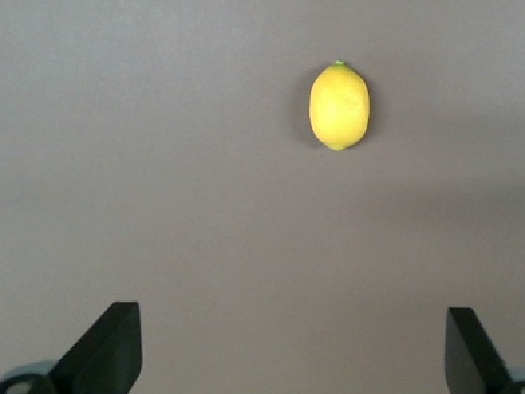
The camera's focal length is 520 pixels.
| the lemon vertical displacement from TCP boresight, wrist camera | 5.6 cm up |
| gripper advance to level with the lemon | 36.2 cm |
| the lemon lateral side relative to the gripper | right |
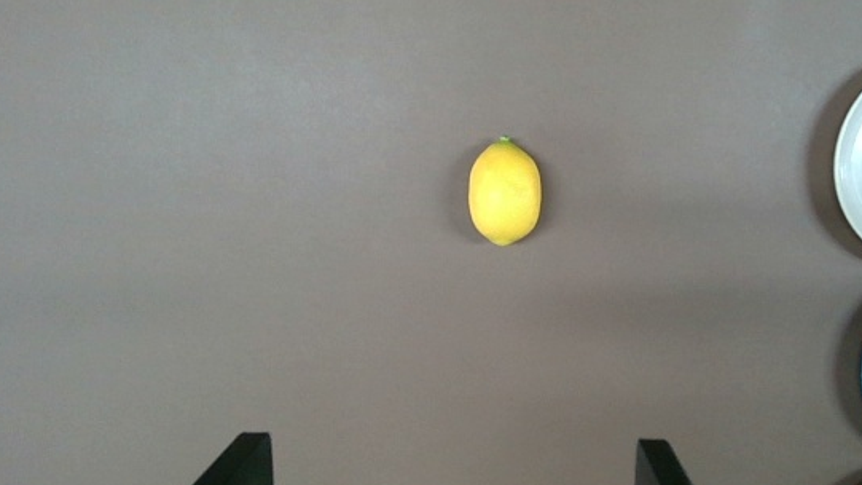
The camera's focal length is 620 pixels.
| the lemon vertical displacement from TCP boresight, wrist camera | 7.3 cm up |
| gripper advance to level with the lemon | 35.3 cm |
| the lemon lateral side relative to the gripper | right |
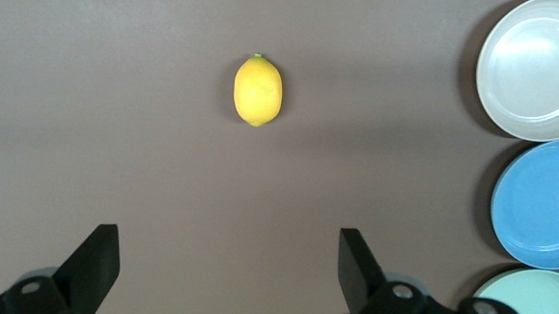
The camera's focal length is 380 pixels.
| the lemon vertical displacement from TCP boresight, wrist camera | 5.2 cm up |
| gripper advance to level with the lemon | 30.2 cm |
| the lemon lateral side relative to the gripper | right |
